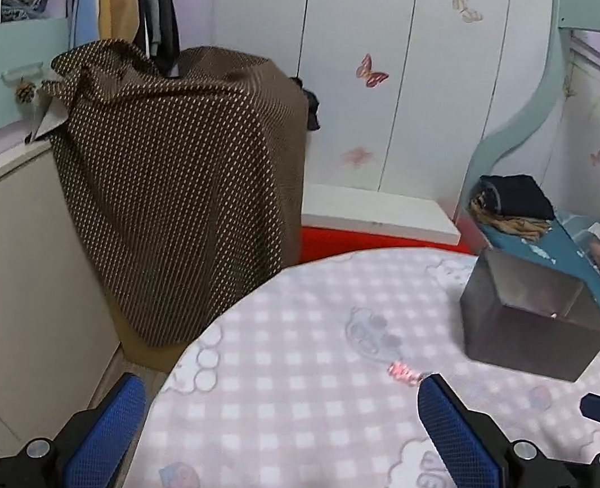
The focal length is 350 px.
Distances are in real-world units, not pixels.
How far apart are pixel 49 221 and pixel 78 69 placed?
0.346 m

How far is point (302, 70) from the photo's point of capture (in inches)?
47.62

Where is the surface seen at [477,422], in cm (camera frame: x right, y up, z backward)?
(4.9, -4.6, -7.5)

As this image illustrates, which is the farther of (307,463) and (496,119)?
(496,119)

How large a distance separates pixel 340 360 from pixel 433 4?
1372mm

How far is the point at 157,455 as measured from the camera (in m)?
0.175

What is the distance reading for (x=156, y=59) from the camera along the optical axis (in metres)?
0.967

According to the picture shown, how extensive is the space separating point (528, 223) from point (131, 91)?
1.359 m

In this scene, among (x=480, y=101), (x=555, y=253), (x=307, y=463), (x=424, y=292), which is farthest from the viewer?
(x=480, y=101)

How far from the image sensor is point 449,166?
137.2 cm

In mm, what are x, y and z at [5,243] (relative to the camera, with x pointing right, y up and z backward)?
(-547, 18, -474)

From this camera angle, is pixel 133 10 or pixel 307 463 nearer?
pixel 307 463

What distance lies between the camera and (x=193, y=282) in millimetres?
763

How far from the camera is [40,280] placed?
58.6cm

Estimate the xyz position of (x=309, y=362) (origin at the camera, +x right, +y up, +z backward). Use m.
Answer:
(0.008, -0.092, -0.259)

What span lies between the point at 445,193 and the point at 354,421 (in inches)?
55.37

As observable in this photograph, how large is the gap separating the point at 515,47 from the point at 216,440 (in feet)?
5.298

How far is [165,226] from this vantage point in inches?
27.42

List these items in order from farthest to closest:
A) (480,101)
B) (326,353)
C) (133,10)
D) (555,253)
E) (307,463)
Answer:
(480,101), (555,253), (133,10), (326,353), (307,463)

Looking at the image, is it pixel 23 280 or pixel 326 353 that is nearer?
pixel 326 353

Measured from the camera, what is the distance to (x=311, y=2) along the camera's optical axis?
1064mm

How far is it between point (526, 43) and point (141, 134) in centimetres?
148.5

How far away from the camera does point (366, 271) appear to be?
0.373m
